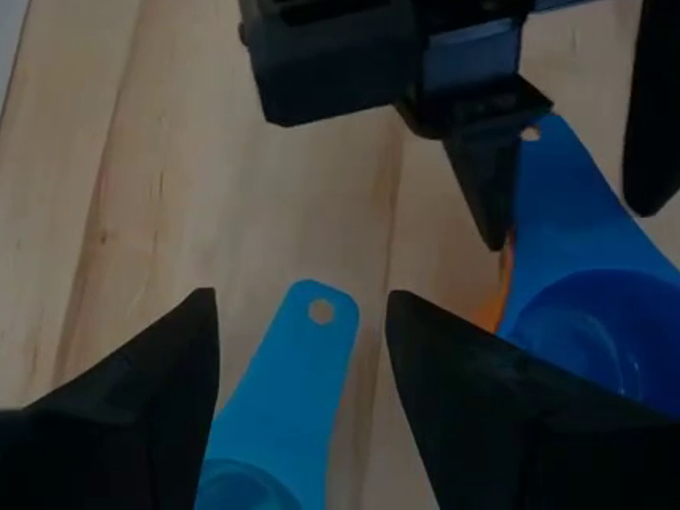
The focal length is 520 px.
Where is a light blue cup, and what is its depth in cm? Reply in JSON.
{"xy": [267, 452], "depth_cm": 17.2}
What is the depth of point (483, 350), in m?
0.077
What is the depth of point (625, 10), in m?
0.244
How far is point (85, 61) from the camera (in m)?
0.251
